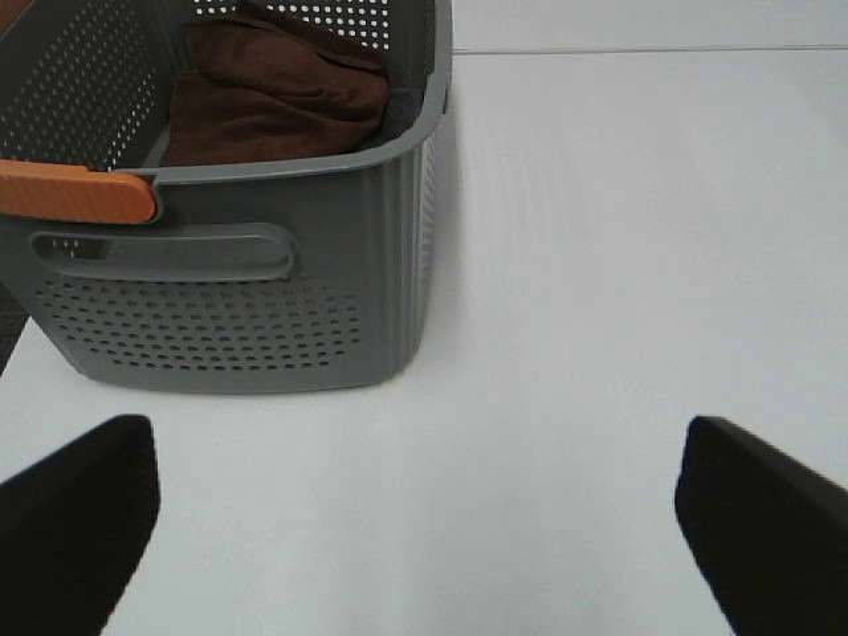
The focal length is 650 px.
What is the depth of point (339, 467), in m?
0.355
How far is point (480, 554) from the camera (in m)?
0.325
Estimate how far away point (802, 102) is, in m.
0.553
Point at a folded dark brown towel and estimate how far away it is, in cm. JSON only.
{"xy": [277, 93], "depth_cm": 48.5}
